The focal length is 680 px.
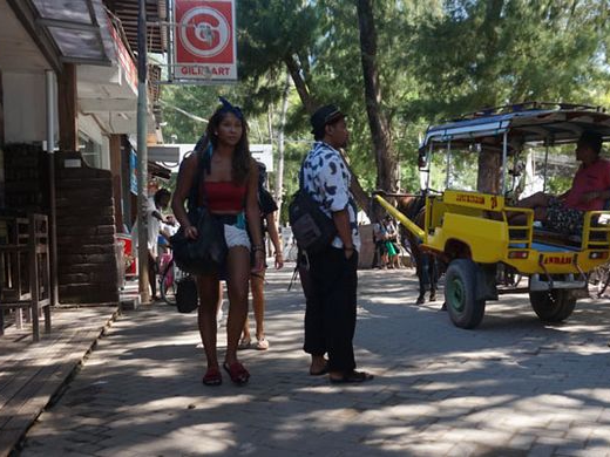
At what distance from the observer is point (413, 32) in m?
12.5

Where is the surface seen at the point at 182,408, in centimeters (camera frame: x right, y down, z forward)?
(-70, 103, 394)

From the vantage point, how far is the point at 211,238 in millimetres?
4216

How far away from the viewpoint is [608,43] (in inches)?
464

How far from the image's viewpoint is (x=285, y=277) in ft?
50.5

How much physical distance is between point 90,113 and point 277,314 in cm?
686

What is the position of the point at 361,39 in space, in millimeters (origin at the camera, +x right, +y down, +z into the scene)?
(1247, -4141, 14746)

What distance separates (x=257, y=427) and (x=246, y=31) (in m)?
13.1

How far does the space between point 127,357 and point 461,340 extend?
281cm

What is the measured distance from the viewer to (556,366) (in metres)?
4.74

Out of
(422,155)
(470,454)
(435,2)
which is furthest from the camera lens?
(435,2)

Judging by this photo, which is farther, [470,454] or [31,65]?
[31,65]

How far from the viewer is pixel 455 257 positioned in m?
6.98

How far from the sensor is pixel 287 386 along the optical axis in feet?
14.4

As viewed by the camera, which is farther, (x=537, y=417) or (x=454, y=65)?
(x=454, y=65)

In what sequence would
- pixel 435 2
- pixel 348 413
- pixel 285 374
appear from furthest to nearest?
1. pixel 435 2
2. pixel 285 374
3. pixel 348 413

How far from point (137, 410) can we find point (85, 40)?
5298mm

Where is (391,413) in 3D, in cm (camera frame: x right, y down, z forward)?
(48, 103, 375)

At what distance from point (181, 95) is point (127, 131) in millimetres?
26566

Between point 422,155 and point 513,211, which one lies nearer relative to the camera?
point 513,211

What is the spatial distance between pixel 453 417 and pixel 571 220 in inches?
136

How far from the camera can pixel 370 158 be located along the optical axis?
2029 cm

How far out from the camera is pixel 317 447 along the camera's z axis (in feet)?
10.6
